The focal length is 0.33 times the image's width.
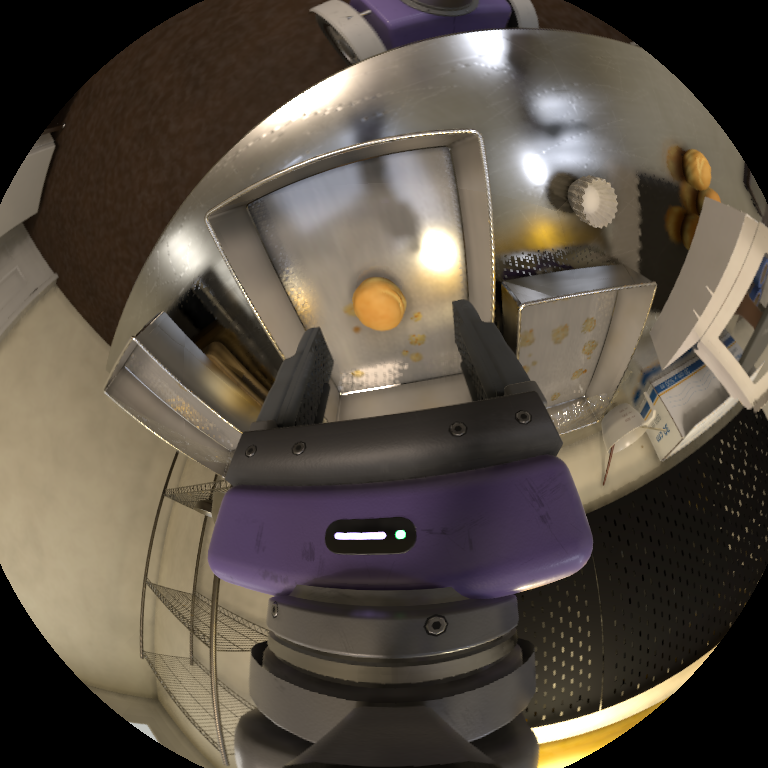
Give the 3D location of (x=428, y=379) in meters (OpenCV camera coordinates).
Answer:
(0.053, -0.005, 0.303)

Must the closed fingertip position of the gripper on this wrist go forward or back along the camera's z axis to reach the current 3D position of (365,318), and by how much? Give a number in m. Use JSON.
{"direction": "forward", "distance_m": 0.053}

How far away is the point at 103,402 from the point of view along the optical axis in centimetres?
102.4

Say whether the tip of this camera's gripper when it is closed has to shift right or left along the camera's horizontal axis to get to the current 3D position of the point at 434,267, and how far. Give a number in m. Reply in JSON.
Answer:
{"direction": "right", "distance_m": 0.040}

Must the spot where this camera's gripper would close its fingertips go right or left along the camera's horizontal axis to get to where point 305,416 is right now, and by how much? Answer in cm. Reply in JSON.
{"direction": "left", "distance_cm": 3.8}

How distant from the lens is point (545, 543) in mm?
35

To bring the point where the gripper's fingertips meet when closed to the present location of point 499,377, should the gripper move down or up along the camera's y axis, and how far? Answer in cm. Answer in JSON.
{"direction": "down", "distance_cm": 2.8}

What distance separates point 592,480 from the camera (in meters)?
0.40

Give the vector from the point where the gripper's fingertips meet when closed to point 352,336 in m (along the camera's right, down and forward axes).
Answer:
(-0.035, -0.017, 0.104)

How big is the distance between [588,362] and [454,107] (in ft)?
1.14

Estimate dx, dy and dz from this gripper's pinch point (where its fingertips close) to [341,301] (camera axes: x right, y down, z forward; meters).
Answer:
(-0.042, -0.045, 0.074)

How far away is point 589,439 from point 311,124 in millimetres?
714

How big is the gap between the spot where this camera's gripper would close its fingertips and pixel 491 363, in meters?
0.07

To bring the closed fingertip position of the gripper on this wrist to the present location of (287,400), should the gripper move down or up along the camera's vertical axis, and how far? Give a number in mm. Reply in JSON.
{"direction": "down", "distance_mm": 38}

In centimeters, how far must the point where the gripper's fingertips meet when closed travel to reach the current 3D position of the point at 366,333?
10.6

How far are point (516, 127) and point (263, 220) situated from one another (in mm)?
214

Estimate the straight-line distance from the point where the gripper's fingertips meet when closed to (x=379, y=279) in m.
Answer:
0.07

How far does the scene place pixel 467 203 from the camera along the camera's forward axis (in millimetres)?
144

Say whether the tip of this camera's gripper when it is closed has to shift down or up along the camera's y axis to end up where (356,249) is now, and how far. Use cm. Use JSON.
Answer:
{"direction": "up", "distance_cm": 7.9}

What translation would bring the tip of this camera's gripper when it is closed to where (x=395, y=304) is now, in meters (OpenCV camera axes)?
(0.006, -0.032, 0.046)
